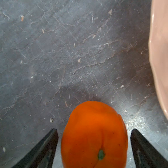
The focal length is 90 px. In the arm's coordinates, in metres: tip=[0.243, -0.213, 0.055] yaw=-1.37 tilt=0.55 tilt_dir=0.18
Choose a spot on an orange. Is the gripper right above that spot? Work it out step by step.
Orange: at (94, 116)
Going straight down, the gripper lands at: (92, 135)
Gap right in the image ~ 0.002 m
Gap up in the image ~ 0.021 m
Image right, in the arm's axes = (cos(yaw), sin(yaw)) = (cos(-1.37), sin(-1.37)) = (0.199, -0.980)
Image up, in the arm's axes = (-sin(yaw), cos(yaw)) = (0.980, 0.199)
Move = gap right * image right + gap up * image up = 0.002 * (0.199, -0.980) + 0.021 * (0.980, 0.199) = (0.021, 0.002) m
Target = tip + move = (0.243, -0.213) + (0.021, 0.002) = (0.264, -0.211) m
Distance to move = sqrt(0.021**2 + 0.002**2) = 0.021 m
Lined up (within 0.02 m)? 0.021 >= 0.02, so no
